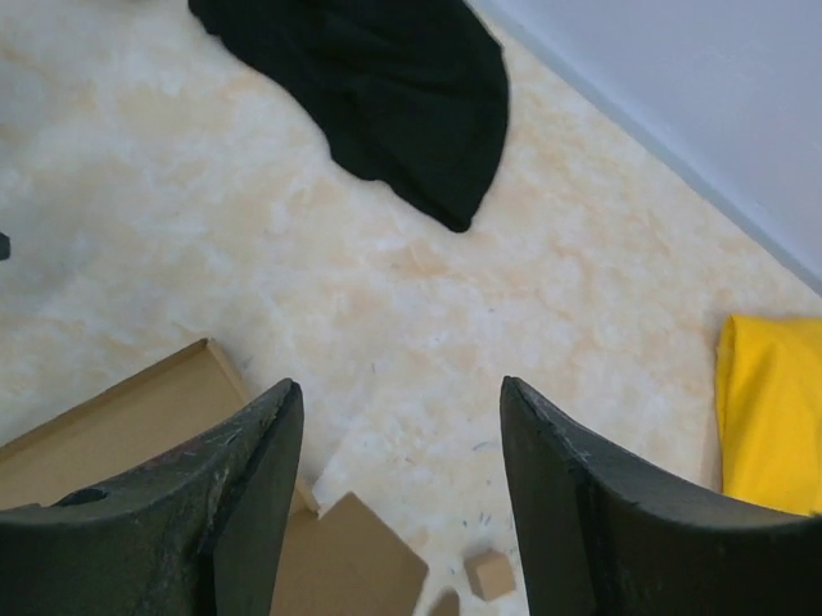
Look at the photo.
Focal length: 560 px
- If the camera panned right, would the thin cardboard located at (122, 433)'s distance from the centre of the view grow?
- Yes
- Which way should the camera pan to bring the thin cardboard located at (122, 433) to the middle of the frame: left or right?
- Left
